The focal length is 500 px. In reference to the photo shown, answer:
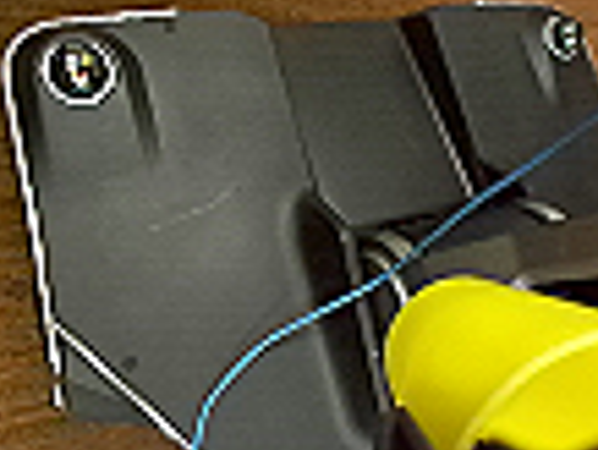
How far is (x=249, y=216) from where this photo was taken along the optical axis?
42.5 cm

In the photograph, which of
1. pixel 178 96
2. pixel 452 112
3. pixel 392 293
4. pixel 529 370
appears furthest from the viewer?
pixel 452 112

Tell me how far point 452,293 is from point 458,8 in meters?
0.478

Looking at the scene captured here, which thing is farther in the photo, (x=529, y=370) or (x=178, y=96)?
(x=178, y=96)

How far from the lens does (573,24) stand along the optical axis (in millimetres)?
582

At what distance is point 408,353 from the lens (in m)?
0.171

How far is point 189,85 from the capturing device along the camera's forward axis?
440mm

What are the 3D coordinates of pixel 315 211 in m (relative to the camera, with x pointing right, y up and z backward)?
(0.014, 0.012, -0.421)

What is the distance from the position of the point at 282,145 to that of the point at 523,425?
1.081ft

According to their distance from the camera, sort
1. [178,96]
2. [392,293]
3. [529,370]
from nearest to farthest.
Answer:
[529,370] < [392,293] < [178,96]

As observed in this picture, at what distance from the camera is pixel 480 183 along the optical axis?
517mm

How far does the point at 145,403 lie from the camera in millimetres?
370

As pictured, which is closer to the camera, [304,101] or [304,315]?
[304,315]

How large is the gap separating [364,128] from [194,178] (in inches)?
7.64

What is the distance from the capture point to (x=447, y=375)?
140 millimetres

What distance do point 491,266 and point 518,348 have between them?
179mm

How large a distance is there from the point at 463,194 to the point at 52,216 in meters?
0.391

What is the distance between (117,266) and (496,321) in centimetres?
31.3

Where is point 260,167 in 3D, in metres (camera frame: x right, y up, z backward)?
(-0.033, 0.051, -0.439)

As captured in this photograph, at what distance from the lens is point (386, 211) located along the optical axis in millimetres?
495

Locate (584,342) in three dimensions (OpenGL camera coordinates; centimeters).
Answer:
(6.8, -2.8, -11.6)

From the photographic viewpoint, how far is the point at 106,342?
376mm
